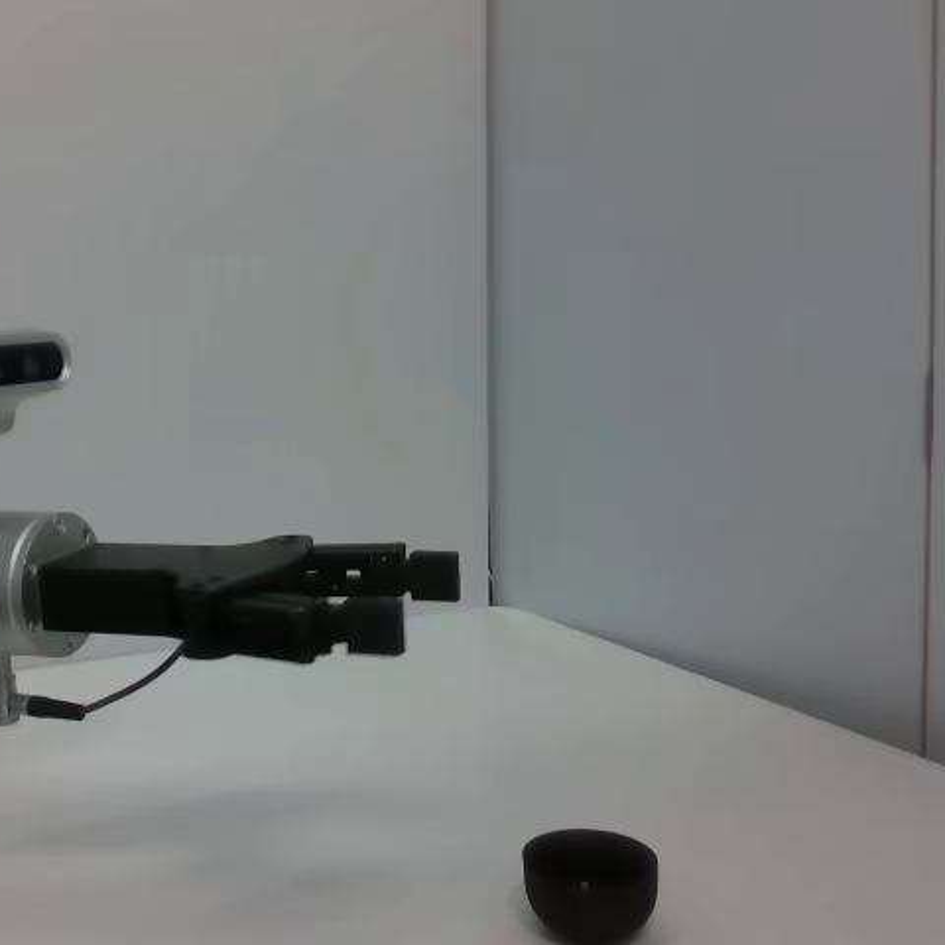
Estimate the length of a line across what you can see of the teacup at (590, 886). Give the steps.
Actual span: about 4.6 cm
Edge pixels: (526, 886), (656, 886)
Span in the image = 656 - 526 = 130 px
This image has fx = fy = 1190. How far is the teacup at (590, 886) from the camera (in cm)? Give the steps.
Distance = focal length * actual span / span in the image = 1190 * 4.6 / 130 = 42.1 cm
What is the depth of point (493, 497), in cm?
98.6
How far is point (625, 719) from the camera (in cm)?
70.4
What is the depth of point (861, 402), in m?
0.671
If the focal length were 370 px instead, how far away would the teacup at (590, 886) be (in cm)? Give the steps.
Distance = focal length * actual span / span in the image = 370 * 4.6 / 130 = 13.1 cm
